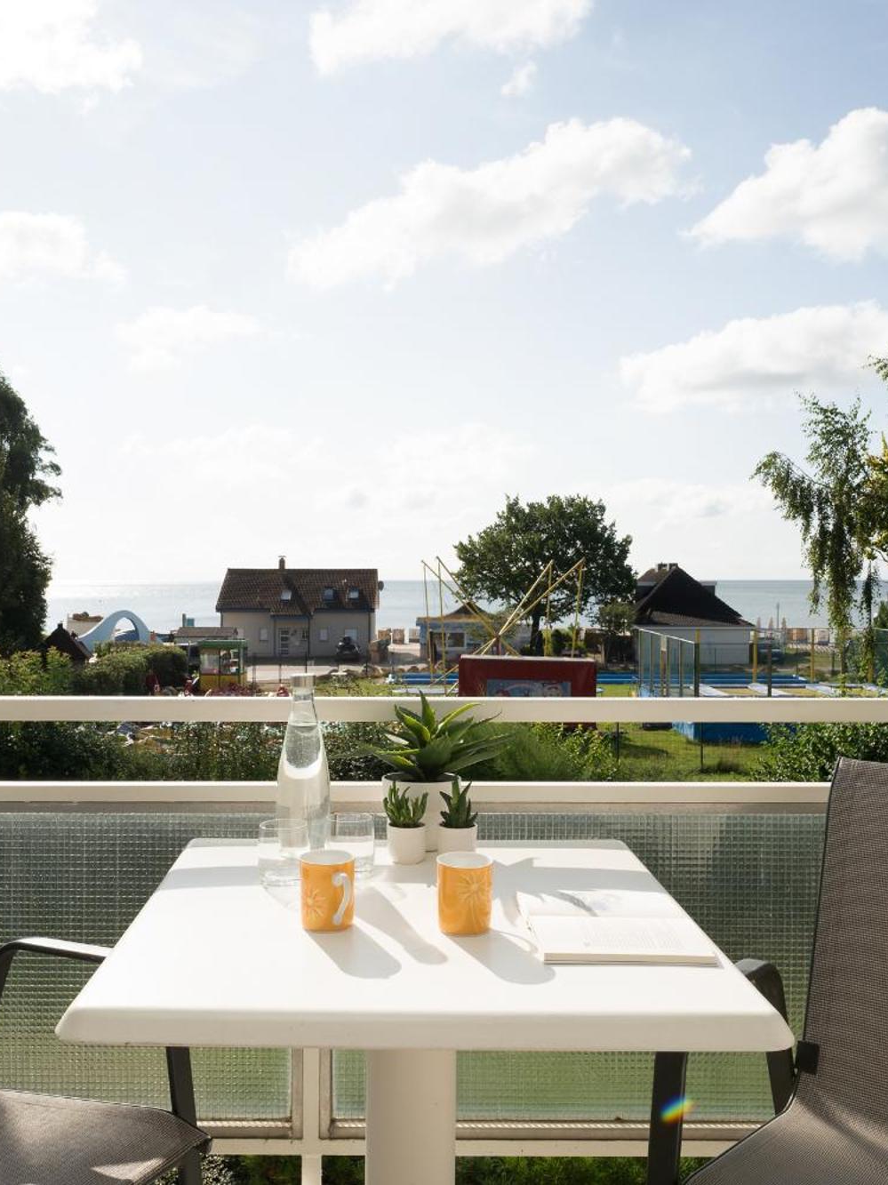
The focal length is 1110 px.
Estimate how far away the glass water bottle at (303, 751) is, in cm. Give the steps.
Endpoints: (308, 674), (308, 847)
Real size ~ 28.1 cm
Size in pixels = 847 - 674 = 173 px
Distance from the camera = focal length * real size / size in pixels = 1110 * 28.1 / 173 = 180.3 cm
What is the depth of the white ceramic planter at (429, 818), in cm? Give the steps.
Endpoints: (431, 782), (431, 852)
Real size ~ 11.8 cm
Size in pixels = 852 - 782 = 70 px
Distance from the camera = focal length * real size / size in pixels = 1110 * 11.8 / 70 = 187.1 cm
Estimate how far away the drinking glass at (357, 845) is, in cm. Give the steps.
Endpoints: (360, 813), (360, 880)
Real size ~ 10.5 cm
Size in pixels = 880 - 813 = 67 px
Distance from the camera = focal length * real size / size in pixels = 1110 * 10.5 / 67 = 174.0 cm
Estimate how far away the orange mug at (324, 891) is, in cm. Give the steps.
Endpoints: (327, 849), (327, 932)
Real size ~ 10.9 cm
Size in pixels = 932 - 849 = 83 px
Distance from the camera = focal length * real size / size in pixels = 1110 * 10.9 / 83 = 145.8 cm
